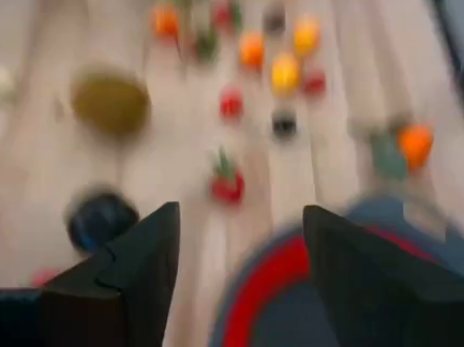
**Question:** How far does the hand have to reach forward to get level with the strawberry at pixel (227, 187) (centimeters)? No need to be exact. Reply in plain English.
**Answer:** Moving straight along its axis, the tool tip reaches the level of the strawberry at pixel (227, 187) after 18 cm.

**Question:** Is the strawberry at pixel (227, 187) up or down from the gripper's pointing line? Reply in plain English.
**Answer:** In the gripper's own frame, pointing straight at the strawberry at pixel (227, 187) requires the gripper to move down.

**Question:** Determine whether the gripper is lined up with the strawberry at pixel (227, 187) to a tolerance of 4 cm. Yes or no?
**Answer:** no

